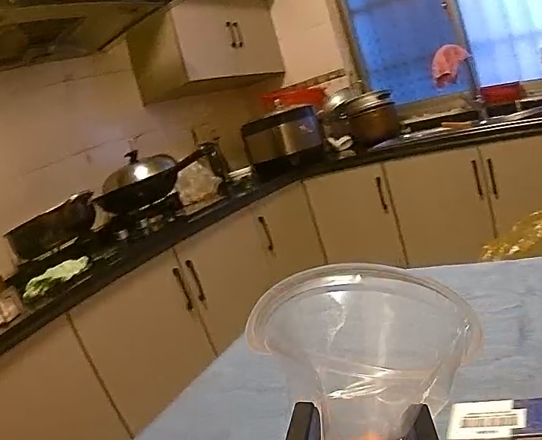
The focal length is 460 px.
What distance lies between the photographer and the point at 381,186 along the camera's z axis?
1.700 metres

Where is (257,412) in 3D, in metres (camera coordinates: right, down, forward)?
(-0.016, 0.174, 0.395)

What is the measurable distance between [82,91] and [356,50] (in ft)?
4.428

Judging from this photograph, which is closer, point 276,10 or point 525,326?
point 525,326

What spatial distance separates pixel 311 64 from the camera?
2289 millimetres

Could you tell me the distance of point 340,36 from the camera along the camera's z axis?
7.194ft

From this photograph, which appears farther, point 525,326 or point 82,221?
point 82,221

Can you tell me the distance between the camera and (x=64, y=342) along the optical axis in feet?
3.160

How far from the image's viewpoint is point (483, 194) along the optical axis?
149.4 centimetres

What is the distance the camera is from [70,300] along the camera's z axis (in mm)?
995

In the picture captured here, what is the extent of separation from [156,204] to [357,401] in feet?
5.024

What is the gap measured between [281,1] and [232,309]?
65.63 inches

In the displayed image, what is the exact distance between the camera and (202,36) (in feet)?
6.110

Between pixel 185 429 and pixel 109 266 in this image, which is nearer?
pixel 185 429

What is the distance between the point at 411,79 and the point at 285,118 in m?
0.798

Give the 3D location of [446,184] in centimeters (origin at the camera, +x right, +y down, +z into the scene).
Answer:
(61.9, -14.1, 156.0)

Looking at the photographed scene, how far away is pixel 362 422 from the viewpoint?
0.103m
